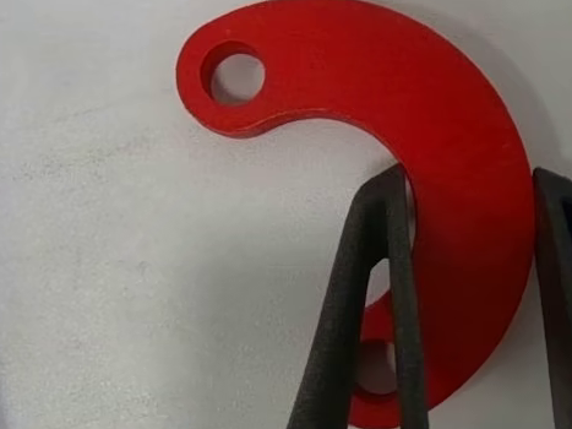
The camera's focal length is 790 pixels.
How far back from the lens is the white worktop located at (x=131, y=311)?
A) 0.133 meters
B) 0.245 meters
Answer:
A) 0.133 meters
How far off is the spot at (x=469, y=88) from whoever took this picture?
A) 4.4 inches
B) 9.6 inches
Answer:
A) 4.4 inches
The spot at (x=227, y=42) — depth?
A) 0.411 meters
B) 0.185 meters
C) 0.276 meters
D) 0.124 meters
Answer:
D) 0.124 meters
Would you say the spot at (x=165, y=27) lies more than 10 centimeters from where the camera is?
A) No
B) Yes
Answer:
B) Yes
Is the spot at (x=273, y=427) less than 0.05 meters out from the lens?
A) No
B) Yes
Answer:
A) No
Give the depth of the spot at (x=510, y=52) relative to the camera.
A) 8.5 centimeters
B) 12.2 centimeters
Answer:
B) 12.2 centimeters
